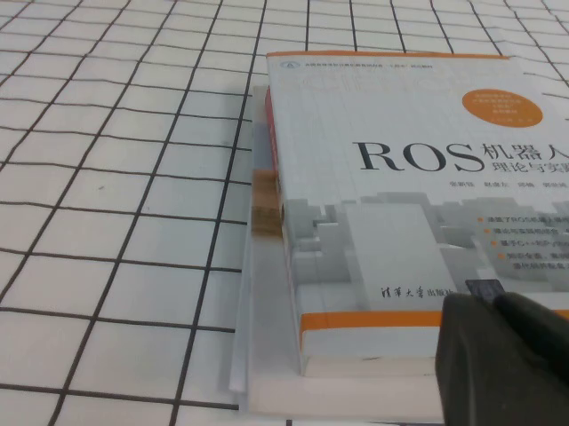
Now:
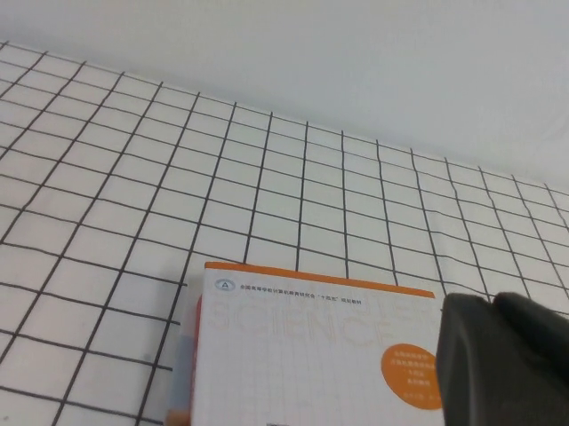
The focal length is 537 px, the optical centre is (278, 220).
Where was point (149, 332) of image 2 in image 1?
[223, 127]
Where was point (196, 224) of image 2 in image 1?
[252, 55]
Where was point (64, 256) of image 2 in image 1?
[131, 83]
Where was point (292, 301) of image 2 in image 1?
[360, 69]
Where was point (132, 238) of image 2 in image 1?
[192, 68]
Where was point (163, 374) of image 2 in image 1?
[243, 153]
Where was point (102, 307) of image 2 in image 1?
[175, 114]
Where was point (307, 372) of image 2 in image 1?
[386, 111]
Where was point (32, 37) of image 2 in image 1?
out of view
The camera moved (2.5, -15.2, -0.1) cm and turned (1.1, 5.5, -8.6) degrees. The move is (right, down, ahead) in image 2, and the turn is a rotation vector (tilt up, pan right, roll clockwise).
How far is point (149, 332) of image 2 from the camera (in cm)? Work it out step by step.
Match in image 1: (223, 127)
Lens distortion: small
With the camera's turn undone = (223, 127) rotated by (-1.1, -5.5, 8.6) degrees = (185, 125)
Disparity in y = 125 - 332 = -207 px
Pixels from centre = 125 - 220 = -95 px
Depth = (focal length * move down - pixels from centre * move ahead) / disparity = (537 * (-15.2) - (-95) * (-0.1)) / (-207) = (-8162.4 - 9.5) / (-207) = -8171.9 / (-207) = 39.5 cm
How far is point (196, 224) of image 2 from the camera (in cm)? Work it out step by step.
Match in image 1: (252, 55)
Lens distortion: small
With the camera's turn undone = (252, 55) rotated by (-1.1, -5.5, 8.6) degrees = (225, 59)
Disparity in y = 59 - 224 = -165 px
Pixels from centre = 59 - 220 = -161 px
Depth = (focal length * move down - pixels from centre * move ahead) / disparity = (537 * (-15.2) - (-161) * (-0.1)) / (-165) = (-8162.4 - 16.1) / (-165) = -8178.5 / (-165) = 49.6 cm
